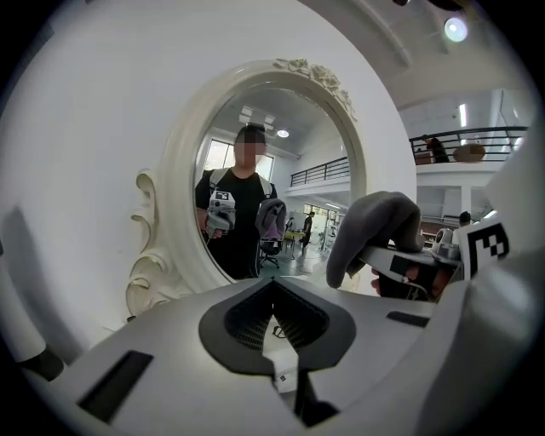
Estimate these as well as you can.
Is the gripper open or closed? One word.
Open
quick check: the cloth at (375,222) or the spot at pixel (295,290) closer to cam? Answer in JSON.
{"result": "spot at pixel (295,290)"}
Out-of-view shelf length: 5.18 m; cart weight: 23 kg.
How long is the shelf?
The shelf is 5.18 m long.
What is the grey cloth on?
The other gripper, on the right
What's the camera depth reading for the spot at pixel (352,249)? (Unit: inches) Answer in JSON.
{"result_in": 4.8}
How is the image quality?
Bright but slightly blurry, with fisheye distortion and dark corners
